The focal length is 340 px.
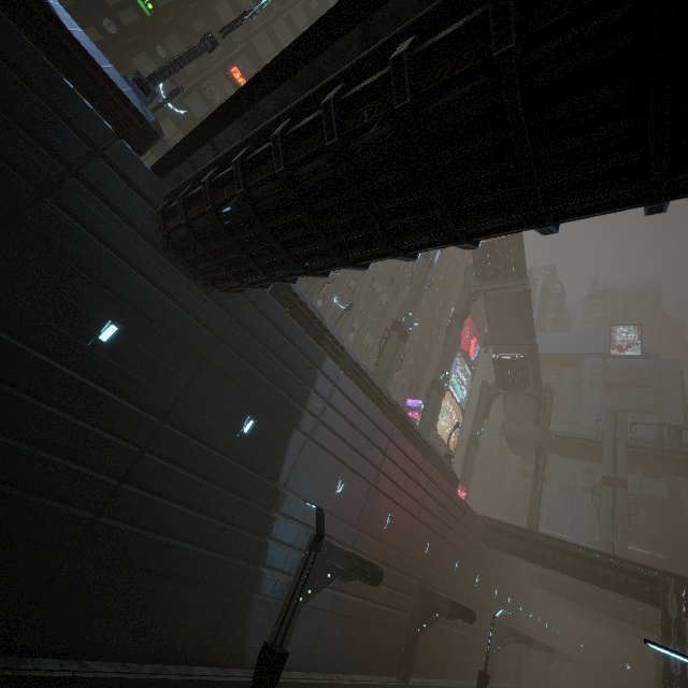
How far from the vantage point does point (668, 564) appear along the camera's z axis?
133 ft

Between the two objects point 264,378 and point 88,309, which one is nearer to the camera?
point 88,309

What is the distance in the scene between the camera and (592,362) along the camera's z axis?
198 feet

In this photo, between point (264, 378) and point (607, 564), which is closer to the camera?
point (264, 378)

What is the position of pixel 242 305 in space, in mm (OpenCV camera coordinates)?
(-3793, -1425, 12844)

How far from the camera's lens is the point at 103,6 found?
59.2 feet

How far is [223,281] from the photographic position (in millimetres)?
10750

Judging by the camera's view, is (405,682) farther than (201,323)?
Yes

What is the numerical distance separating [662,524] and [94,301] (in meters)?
62.2

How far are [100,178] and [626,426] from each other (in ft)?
169

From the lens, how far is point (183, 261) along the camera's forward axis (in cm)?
1050

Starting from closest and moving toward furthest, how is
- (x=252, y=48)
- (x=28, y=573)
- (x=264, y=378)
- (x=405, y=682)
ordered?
1. (x=28, y=573)
2. (x=264, y=378)
3. (x=405, y=682)
4. (x=252, y=48)

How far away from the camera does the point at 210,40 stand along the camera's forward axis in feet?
43.3

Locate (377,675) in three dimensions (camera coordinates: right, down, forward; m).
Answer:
(1.88, 18.45, 19.14)

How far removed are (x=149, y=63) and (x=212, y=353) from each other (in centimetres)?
2123

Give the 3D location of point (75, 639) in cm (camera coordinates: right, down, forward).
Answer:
(-706, 777, 905)

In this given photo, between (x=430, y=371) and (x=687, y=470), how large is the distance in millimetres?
30325

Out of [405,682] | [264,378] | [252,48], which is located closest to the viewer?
[264,378]

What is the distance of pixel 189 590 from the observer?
11359mm

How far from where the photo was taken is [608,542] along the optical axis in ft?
113

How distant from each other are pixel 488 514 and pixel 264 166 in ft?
241

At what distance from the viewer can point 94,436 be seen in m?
9.25

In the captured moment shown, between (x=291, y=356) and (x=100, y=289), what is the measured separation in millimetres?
7070
